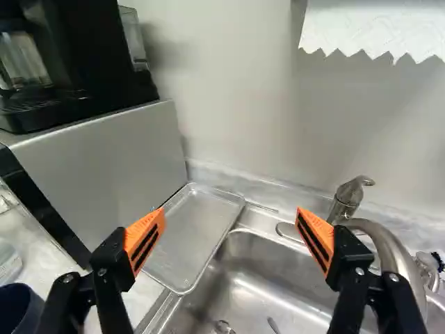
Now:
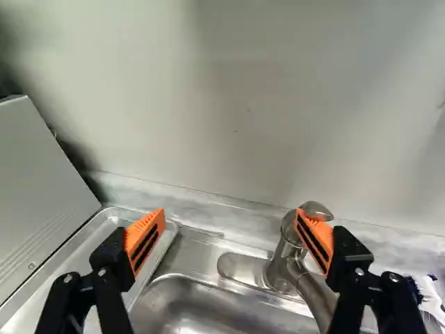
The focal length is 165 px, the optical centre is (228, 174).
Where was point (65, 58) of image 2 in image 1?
[197, 80]
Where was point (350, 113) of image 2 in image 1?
[388, 123]
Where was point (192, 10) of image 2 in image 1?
[292, 60]
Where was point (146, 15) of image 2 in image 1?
[262, 61]
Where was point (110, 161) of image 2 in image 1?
[200, 150]
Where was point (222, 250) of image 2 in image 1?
[278, 220]
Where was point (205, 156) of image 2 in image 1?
[276, 149]
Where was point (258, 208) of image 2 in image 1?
[310, 191]
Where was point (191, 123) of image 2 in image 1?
[272, 125]
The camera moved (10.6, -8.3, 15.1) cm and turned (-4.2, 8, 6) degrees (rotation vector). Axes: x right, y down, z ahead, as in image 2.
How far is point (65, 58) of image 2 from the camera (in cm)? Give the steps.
In image 1: (197, 80)
Lens distortion: too large to triangulate
Depth ≈ 27.7 cm
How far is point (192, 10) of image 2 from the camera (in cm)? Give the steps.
In image 1: (292, 60)
Lens distortion: small
With the camera's turn undone = (292, 60) rotated by (4.2, -8, -6) degrees = (257, 41)
Disparity in x = 257 - 192 = 65 px
Pixels from centre = 257 - 228 = 29 px
Depth = (focal length * move right - pixels from centre * move ahead) / disparity = (165 * 10.6 - 29 * 15.1) / 65 = (1749 - 437.9) / 65 = 1311.1 / 65 = 20.2 cm
